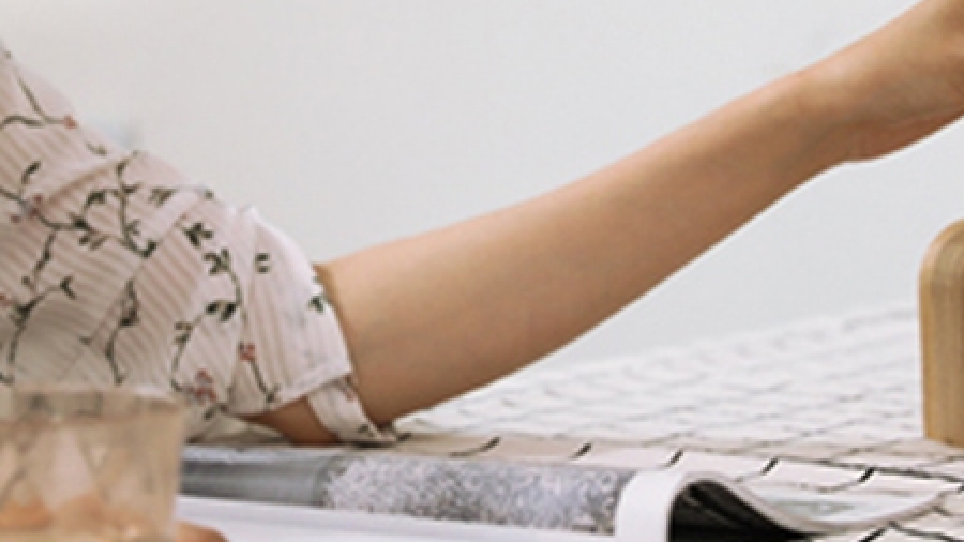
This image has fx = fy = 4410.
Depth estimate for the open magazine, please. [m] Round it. 1.7 metres
